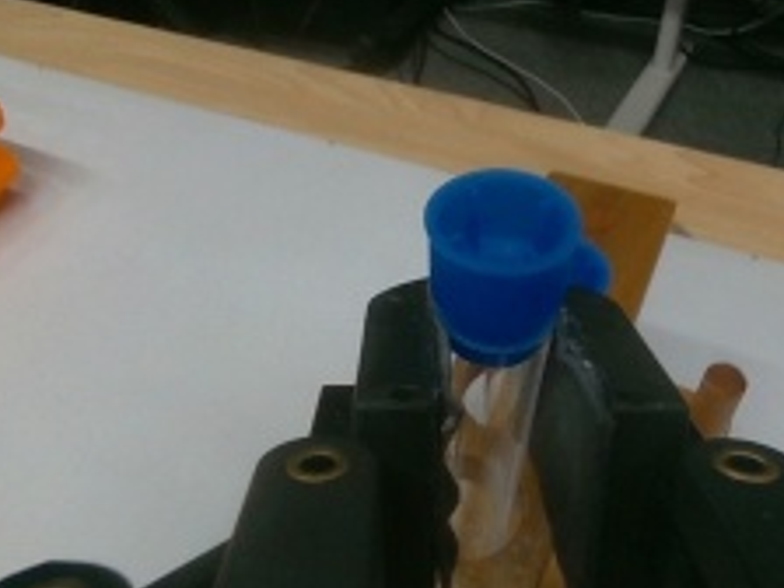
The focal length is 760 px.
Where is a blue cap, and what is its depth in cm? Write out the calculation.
Position in the image: (512, 253)
Endpoints: (466, 177), (545, 337)
Size in pixels = √((545 - 466)² + (337 - 177)²) = 178 px
True size ≈ 1.9 cm
Depth = focal length × true size / size in pixels = 760 × 1.9 / 178 = 8.1 cm
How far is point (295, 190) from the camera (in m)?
0.35
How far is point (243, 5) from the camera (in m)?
1.51
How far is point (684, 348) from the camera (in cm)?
27.3
